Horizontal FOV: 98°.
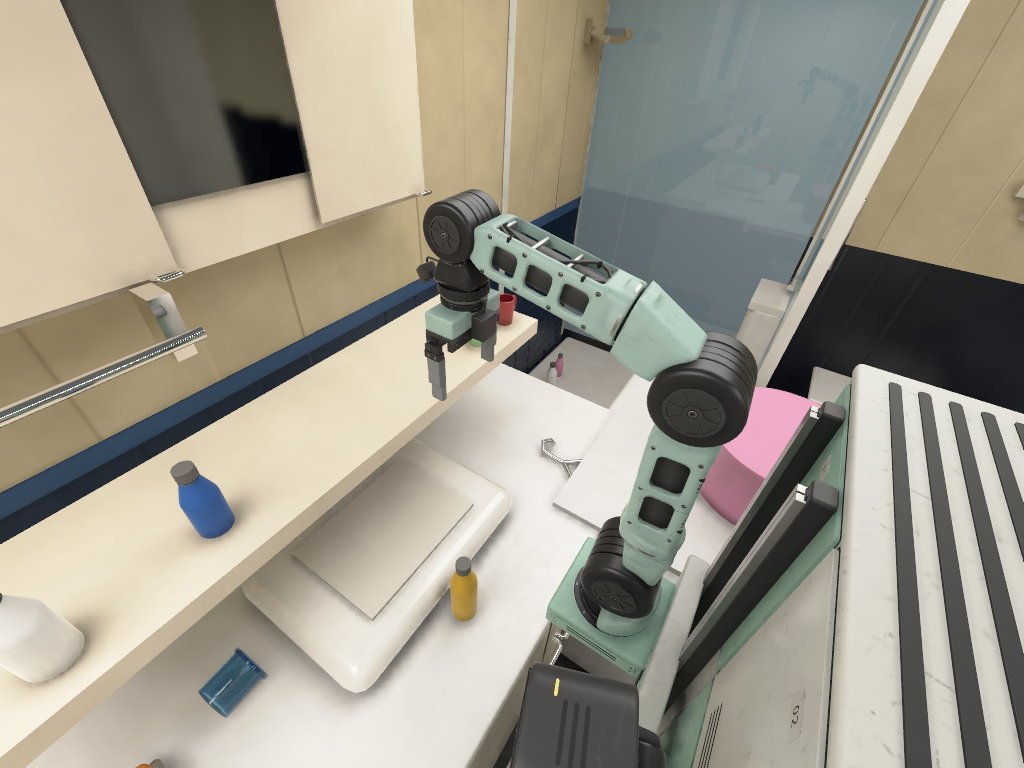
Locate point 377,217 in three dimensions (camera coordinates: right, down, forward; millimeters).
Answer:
(-482, -596, 1606)

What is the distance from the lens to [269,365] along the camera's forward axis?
1.455 meters

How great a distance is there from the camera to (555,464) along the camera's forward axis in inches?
59.82

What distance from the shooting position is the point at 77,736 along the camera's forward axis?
898mm

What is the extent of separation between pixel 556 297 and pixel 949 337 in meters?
2.874

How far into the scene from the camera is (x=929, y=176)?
2063 millimetres

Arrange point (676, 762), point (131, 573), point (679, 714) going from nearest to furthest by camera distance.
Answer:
point (676, 762) < point (679, 714) < point (131, 573)

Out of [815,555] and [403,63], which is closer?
[815,555]

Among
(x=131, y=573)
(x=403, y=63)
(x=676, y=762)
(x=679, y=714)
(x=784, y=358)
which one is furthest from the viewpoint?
(x=784, y=358)

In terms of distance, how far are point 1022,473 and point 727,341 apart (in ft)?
0.914

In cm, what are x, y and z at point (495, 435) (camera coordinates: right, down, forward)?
(-5.9, 18.5, 161.0)

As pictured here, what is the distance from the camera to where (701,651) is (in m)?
0.610

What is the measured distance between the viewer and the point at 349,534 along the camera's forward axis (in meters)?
1.165

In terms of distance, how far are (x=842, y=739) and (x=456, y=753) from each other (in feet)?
2.985

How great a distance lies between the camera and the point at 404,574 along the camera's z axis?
3.576 feet

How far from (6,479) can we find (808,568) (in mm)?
1520

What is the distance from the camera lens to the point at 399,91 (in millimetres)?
1249

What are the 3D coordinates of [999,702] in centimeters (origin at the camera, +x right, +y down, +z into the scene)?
(28.9, 18.9, 26.6)

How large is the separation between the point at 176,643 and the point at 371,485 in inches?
21.45

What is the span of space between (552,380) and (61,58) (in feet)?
8.474

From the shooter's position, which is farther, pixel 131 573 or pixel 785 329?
pixel 785 329

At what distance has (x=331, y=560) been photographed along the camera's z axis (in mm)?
1108
